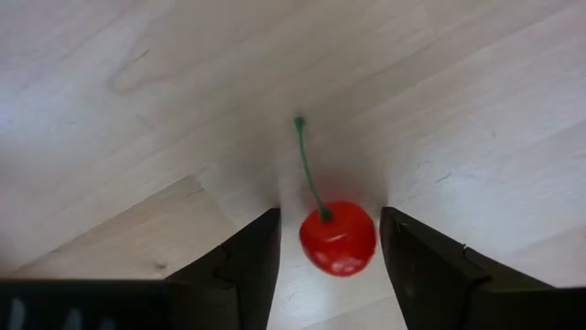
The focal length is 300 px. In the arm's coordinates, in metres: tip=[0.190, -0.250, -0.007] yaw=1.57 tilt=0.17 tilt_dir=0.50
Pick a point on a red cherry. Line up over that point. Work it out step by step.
Red cherry: pixel (336, 240)
Spot straight below the gripper: (323, 220)
Gap right in the picture ≈ 0.001 m
Gap up in the picture ≈ 0.006 m, ignoring height (the point only appears below the landing spot because of the viewpoint)
Picture right, in the arm's axes = (cos(yaw), sin(yaw)) = (cos(1.57), sin(1.57)) = (0.001, 1.000)
Picture up, in the arm's axes = (-sin(yaw), cos(yaw)) = (-1.000, 0.001)
Move = gap right × picture right + gap up × picture up = 0.001 × (0.001, 1.000) + 0.006 × (-1.000, 0.001) = (-0.006, 0.001) m
New position = tip + move = (0.190, -0.250) + (-0.006, 0.001) = (0.184, -0.249) m
Distance to move = √((-0.006)² + 0.001²) = 0.006 m
Lined up already (within 0.02 m)? 0.006 < 0.02, so yes
